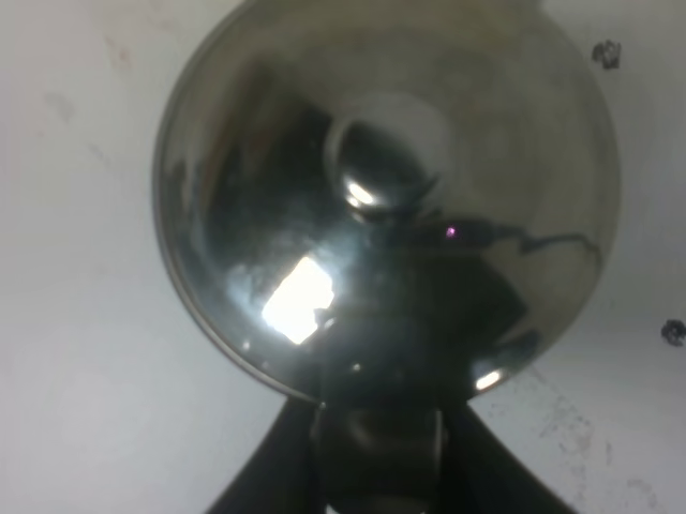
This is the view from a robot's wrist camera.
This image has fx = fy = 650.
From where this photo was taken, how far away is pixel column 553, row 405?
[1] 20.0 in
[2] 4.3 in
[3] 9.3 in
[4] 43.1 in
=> [3]
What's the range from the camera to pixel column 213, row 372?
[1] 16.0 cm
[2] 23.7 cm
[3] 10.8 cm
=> [2]
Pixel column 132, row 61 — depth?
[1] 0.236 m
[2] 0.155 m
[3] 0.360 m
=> [1]
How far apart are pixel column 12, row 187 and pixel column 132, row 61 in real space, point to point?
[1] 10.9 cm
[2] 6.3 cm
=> [2]
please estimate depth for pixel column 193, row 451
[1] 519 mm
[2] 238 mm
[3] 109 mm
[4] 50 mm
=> [2]
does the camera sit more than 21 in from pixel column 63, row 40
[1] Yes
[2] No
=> [2]
